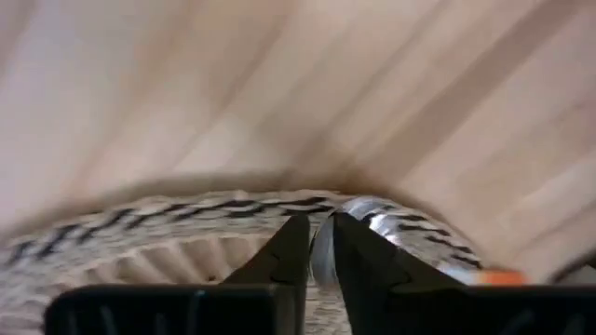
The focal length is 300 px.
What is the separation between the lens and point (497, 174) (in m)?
0.146

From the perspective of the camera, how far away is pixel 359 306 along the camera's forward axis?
7.9 centimetres

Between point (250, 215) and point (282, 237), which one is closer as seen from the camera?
point (282, 237)

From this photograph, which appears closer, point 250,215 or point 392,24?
point 392,24

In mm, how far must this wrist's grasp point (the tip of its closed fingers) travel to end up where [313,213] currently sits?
21

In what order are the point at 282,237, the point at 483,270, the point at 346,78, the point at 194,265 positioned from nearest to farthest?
the point at 282,237 → the point at 346,78 → the point at 194,265 → the point at 483,270

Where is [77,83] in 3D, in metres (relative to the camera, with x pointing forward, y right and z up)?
(0.094, -0.069, 0.027)

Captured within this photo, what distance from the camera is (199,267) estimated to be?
14.3 cm

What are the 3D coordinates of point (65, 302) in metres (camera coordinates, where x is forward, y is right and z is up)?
(0.035, -0.027, -0.016)

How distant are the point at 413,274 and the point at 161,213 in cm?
10.0

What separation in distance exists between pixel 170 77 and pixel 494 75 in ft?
0.381

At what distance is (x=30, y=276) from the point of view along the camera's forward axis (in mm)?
131

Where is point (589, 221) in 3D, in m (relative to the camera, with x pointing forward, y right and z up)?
(0.182, 0.178, -0.031)

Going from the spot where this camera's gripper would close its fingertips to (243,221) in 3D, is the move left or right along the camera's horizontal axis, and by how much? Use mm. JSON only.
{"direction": "left", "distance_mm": 33}

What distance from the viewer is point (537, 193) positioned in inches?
6.25

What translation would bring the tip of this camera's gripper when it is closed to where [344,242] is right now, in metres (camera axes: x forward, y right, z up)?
(-0.019, 0.004, -0.003)

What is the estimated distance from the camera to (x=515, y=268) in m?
0.204

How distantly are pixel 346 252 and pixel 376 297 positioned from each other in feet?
0.071

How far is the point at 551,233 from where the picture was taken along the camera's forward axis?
0.606 feet

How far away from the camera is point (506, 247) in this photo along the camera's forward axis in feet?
0.614

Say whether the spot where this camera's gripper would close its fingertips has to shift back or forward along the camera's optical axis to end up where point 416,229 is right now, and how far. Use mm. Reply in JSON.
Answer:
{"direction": "forward", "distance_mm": 40}

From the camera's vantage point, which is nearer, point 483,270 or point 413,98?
point 413,98

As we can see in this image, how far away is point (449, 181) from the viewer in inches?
5.67

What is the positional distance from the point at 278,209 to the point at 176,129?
52 millimetres

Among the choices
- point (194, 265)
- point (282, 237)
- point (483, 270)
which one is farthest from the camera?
point (483, 270)

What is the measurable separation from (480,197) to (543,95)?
0.183 ft

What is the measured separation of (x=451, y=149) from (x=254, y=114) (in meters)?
0.087
